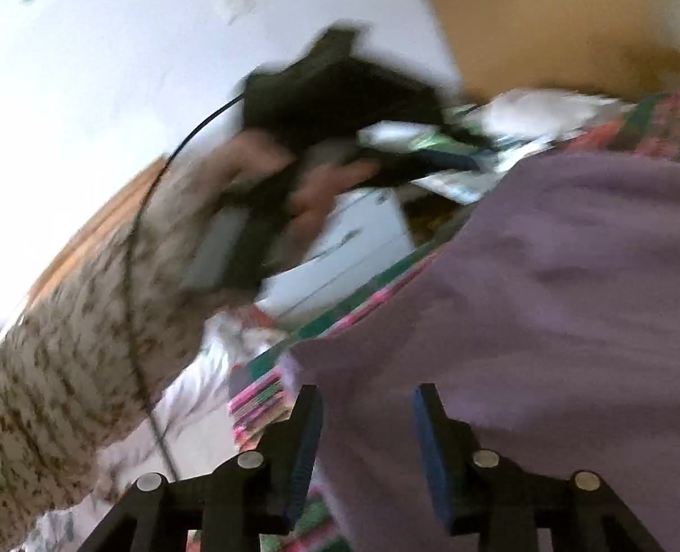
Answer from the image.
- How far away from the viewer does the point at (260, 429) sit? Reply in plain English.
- 8.7 in from the camera.
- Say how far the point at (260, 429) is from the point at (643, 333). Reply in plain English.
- About 10.0 in, straight-line.
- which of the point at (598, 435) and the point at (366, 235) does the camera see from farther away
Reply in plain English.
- The point at (366, 235) sits farther back.
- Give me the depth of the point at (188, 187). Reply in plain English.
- Its depth is about 6.7 in.
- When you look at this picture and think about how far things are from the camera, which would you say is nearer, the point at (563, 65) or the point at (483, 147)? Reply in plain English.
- The point at (483, 147), by the look of it.
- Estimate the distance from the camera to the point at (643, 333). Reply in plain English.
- The point at (643, 333) sits about 5.3 in away.
